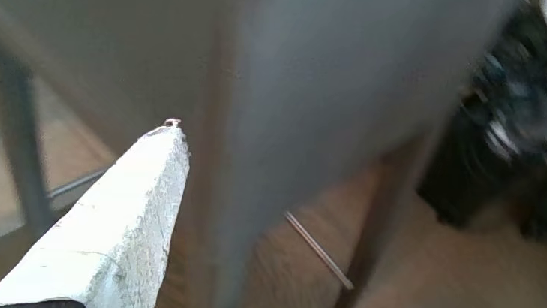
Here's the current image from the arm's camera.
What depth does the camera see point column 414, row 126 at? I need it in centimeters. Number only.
49.8
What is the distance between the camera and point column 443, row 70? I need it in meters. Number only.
0.445
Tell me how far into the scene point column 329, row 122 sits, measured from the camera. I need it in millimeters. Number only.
344
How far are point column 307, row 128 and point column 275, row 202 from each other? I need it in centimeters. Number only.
6.8
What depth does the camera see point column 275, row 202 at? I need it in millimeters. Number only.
365
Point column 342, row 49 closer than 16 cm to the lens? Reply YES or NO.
NO.
